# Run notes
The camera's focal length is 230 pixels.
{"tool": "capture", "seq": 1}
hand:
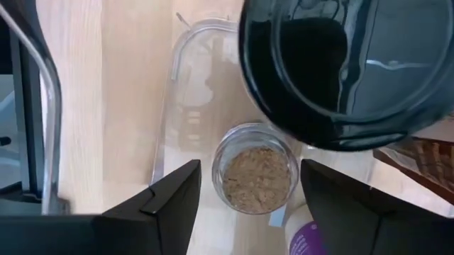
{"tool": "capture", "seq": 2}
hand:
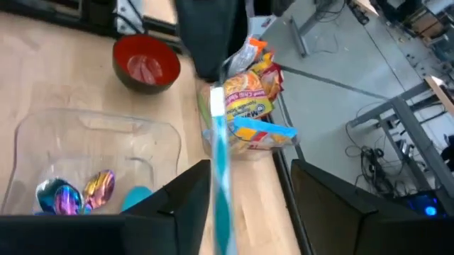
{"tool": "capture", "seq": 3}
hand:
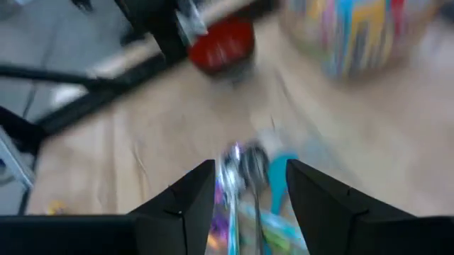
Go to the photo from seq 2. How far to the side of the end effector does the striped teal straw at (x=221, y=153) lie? Left: 1.3 centimeters.
